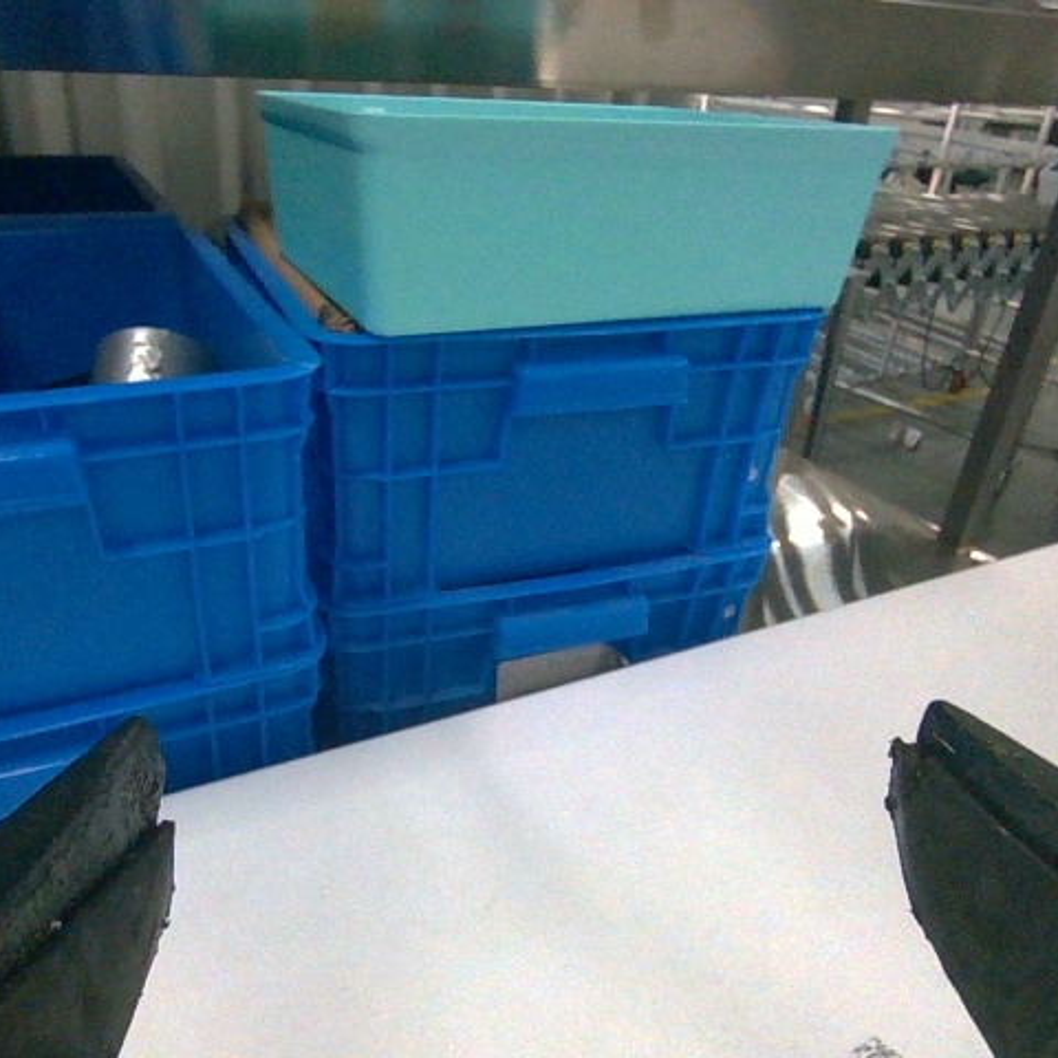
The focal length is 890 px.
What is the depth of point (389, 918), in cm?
39.0
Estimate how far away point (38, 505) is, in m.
0.358
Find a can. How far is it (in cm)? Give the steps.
Position in the image: (150, 355)
Edge pixels: (96, 357), (206, 350)
Span in pixels = sqrt((206 - 96)^2 + (357 - 350)^2) = 110 px
Real span: about 6.8 cm
Depth = focal length * real span / span in pixels = 890 * 6.8 / 110 = 55.0 cm
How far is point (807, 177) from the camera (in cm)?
48.0
